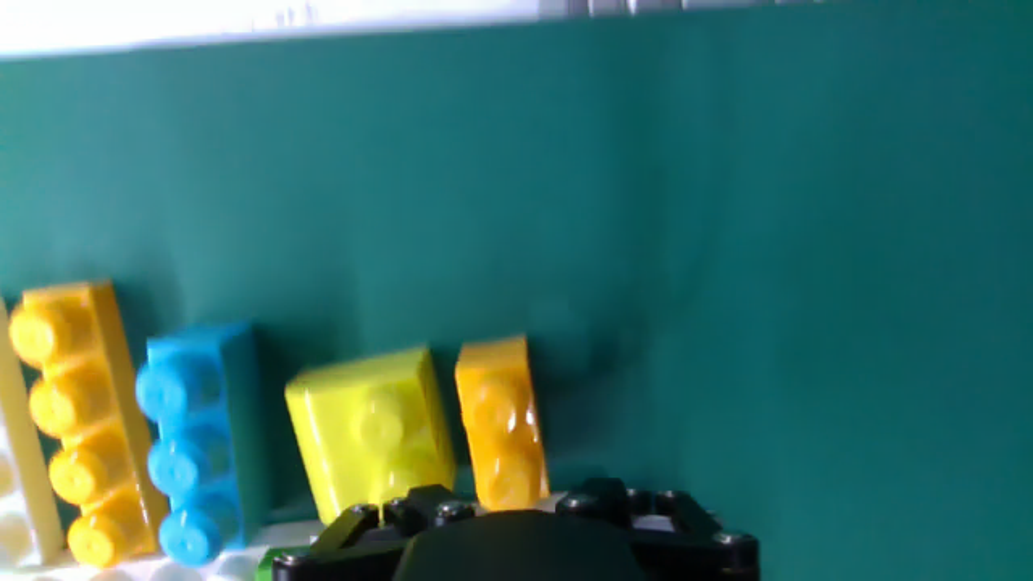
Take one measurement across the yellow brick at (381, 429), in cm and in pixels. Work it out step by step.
Physical size ≈ 6.4 cm
Opposite edges: (301, 452), (443, 413)
Apparent size = sqrt((443 - 301)^2 + (452 - 413)^2) = 147 px
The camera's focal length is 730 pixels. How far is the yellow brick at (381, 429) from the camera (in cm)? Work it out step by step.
Distance from the camera = focal length * physical size / apparent size = 730 * 6.4 / 147 = 31.8 cm
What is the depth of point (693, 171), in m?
0.329
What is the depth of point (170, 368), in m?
0.294
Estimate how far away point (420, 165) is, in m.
0.331
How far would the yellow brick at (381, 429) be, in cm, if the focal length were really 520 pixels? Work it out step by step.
Distance from the camera = focal length * physical size / apparent size = 520 * 6.4 / 147 = 22.6 cm
